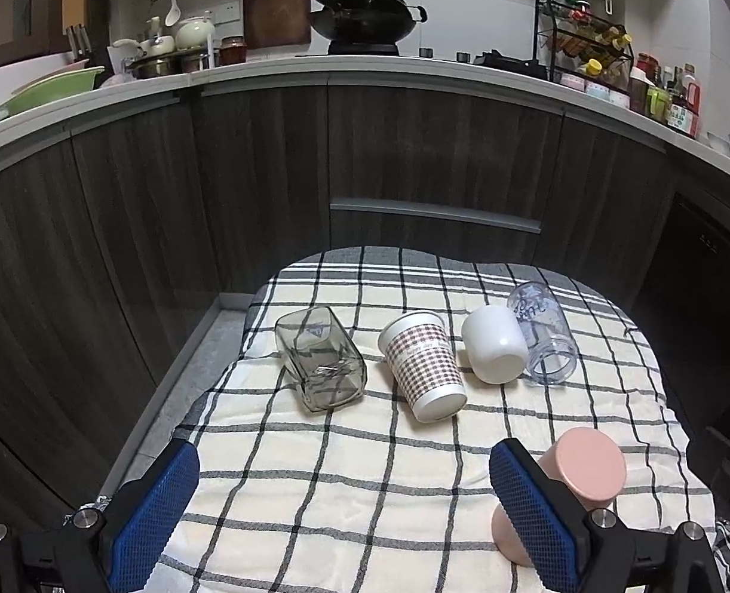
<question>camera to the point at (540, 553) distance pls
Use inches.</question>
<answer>2.5 inches</answer>
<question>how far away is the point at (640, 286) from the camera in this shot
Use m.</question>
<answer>0.938 metres</answer>
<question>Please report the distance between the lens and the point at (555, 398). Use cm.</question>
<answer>36.0 centimetres</answer>
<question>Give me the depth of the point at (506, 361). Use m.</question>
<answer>0.350 metres</answer>
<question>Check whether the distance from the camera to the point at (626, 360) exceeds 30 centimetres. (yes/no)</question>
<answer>yes</answer>
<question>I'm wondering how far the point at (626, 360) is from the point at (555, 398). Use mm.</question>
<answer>162 millimetres</answer>
